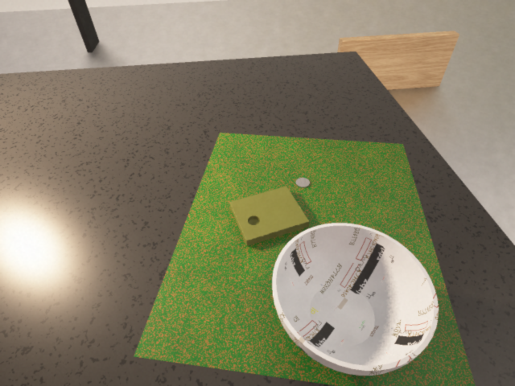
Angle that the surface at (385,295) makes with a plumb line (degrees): 48
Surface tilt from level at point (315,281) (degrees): 36
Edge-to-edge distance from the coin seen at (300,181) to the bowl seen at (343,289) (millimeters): 144
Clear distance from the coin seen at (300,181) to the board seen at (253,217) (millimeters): 22
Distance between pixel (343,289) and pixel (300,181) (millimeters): 198
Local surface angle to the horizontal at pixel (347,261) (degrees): 46
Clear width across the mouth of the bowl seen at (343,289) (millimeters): 150
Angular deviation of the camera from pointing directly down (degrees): 46
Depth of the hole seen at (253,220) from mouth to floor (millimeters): 7
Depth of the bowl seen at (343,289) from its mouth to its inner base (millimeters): 63
